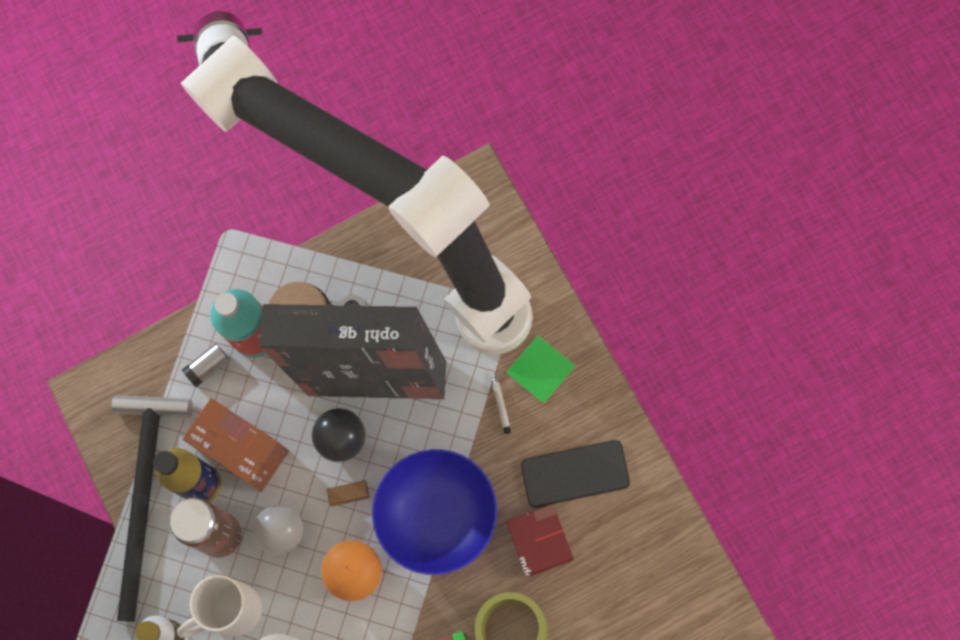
**Question:** what depth is the ball at 338,435 at
Answer in feet.
**Answer:** 7.3 feet.

**Question:** From where this photo was taken, how far away is the box at 236,444 in feet?
**Answer:** 7.3 feet.

**Question:** Which is closest to the camera between point 870,340 and the battery at 205,365?
**Answer:** The battery at 205,365.

